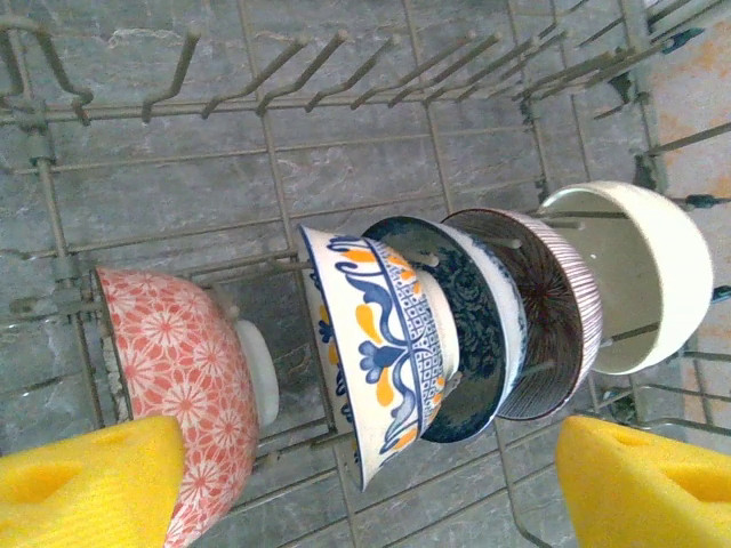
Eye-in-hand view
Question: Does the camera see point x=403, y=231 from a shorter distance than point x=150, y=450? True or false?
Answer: false

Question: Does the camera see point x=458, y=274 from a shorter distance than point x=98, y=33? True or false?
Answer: true

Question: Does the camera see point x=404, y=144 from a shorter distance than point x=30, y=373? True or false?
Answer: false

